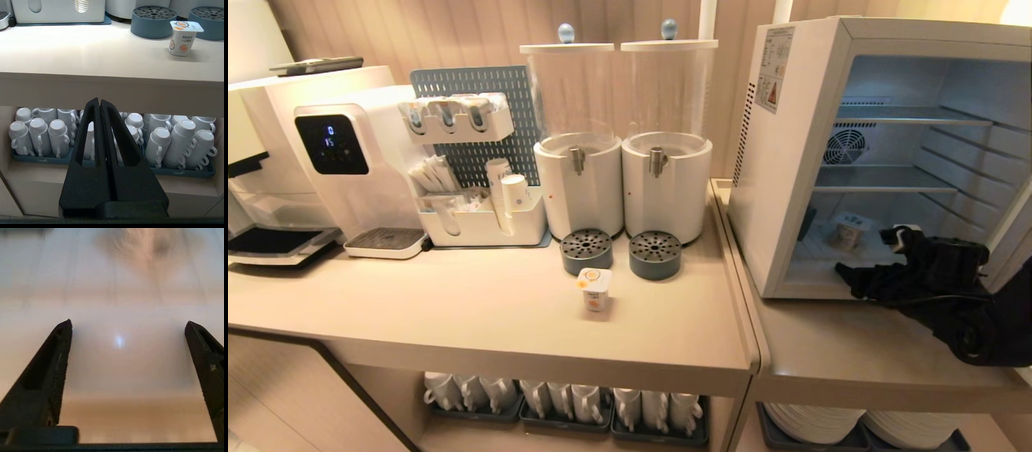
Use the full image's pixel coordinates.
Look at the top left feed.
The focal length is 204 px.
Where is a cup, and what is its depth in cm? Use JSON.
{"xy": [181, 39], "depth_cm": 44.3}
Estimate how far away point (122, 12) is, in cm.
61.5
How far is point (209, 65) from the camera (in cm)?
43.6
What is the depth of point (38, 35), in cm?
57.0
